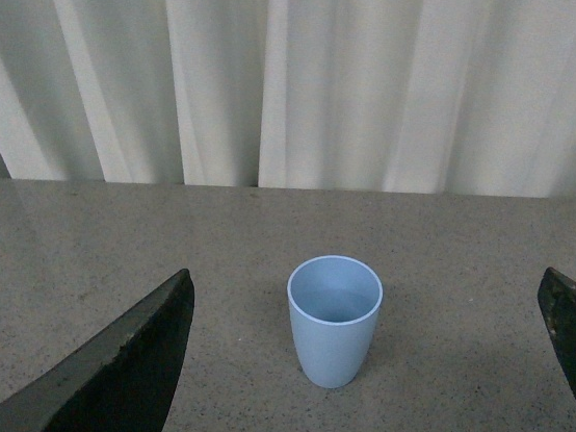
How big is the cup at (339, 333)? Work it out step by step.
Real size ≈ 11.3 cm
Opposite edges: (330, 255), (345, 383)
Size in the image = √((345 - 330)² + (383 - 255)²) = 129 px
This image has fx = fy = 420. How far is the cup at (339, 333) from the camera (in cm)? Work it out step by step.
Distance = focal length · real size / size in the image = 420 · 11.3 / 129 = 36.8 cm
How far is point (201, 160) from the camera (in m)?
0.649
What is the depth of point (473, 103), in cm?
60.3
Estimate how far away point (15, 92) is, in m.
0.583
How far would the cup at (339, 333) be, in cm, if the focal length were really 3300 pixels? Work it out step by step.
Distance = focal length · real size / size in the image = 3300 · 11.3 / 129 = 289.1 cm
